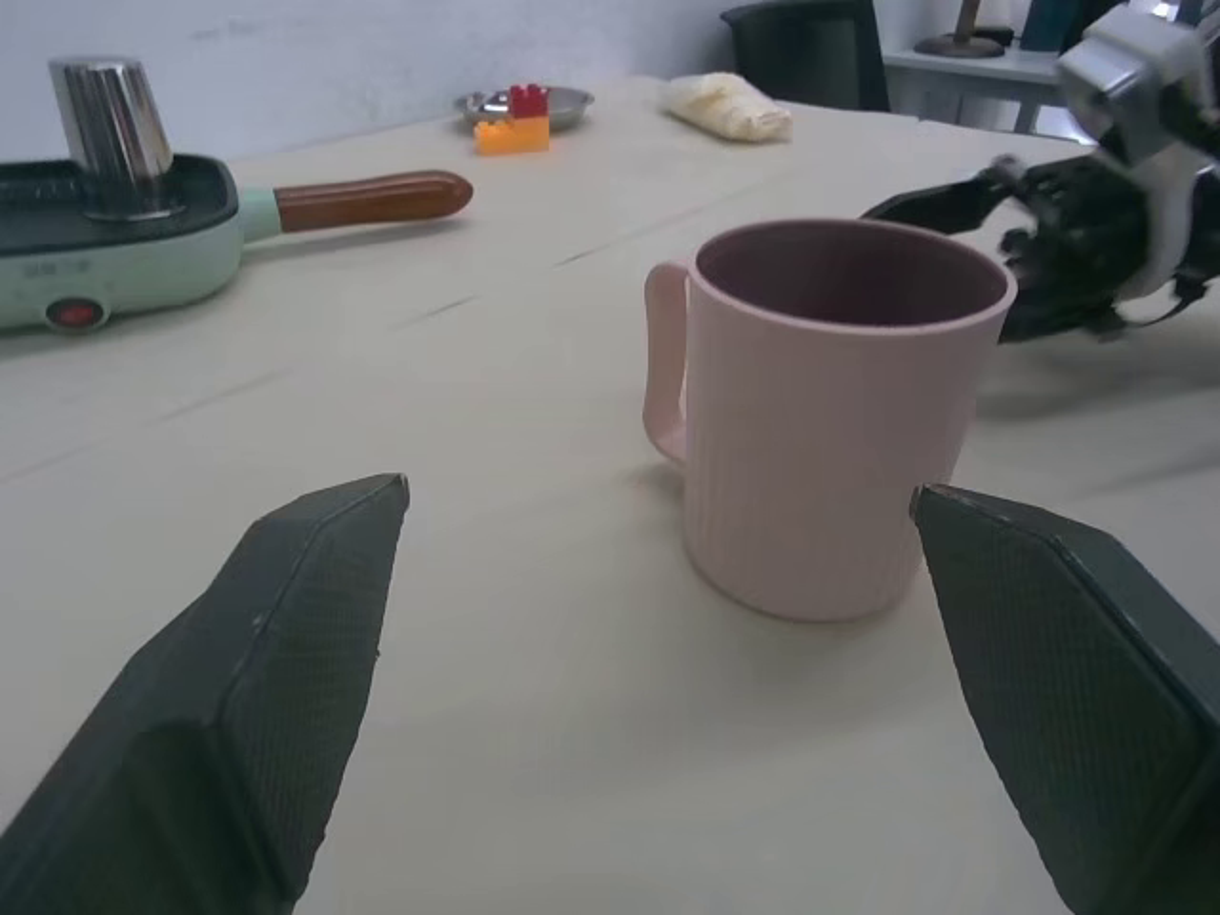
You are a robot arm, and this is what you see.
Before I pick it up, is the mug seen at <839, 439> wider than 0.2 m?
no
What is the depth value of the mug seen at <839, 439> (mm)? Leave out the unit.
181
